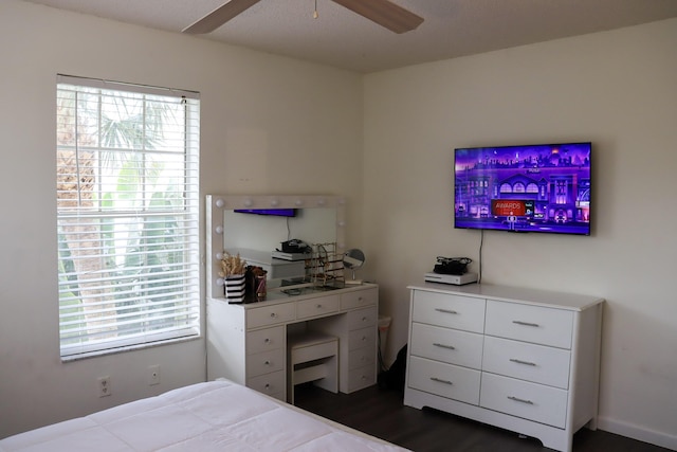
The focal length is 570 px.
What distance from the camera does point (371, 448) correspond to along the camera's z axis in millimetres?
2092

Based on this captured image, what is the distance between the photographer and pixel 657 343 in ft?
11.4

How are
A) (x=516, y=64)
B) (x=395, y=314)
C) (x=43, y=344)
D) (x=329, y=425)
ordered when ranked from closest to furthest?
(x=329, y=425) < (x=43, y=344) < (x=516, y=64) < (x=395, y=314)

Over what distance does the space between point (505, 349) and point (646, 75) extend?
6.19 feet

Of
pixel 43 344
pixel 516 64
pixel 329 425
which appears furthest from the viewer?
pixel 516 64

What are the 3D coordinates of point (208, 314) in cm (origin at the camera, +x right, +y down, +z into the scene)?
(-89, 61, 392)

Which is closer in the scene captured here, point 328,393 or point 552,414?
point 552,414

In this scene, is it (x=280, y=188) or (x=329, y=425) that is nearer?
(x=329, y=425)

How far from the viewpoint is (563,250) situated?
382cm

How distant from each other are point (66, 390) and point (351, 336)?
196 cm

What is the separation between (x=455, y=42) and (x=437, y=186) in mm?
1117

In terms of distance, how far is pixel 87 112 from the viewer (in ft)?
11.1

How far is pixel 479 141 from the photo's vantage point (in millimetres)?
4246

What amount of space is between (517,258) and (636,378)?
1046 millimetres

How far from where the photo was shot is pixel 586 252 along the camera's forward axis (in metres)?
3.72

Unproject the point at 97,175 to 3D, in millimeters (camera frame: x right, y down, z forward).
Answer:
(-1454, -307, 3449)

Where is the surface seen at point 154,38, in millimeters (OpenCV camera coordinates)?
(-1158, -1181, 3602)

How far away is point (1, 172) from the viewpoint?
10.0ft

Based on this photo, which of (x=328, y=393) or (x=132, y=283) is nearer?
(x=132, y=283)

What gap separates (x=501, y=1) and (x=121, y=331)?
2.95 m

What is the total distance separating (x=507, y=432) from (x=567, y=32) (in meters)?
2.58

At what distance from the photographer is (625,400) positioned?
358 cm

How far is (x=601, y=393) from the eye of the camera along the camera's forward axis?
3.68 m
